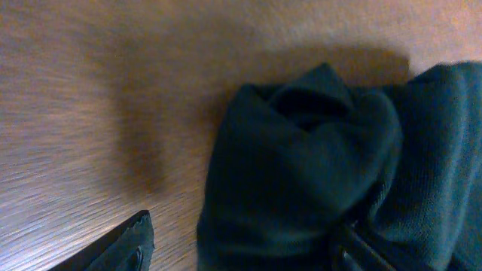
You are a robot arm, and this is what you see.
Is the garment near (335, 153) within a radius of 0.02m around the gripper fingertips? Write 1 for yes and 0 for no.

0

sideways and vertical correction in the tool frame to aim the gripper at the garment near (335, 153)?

right 0.036m; up 0.026m

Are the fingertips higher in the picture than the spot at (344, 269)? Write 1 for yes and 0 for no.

1

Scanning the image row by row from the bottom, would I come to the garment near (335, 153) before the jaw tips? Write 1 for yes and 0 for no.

0

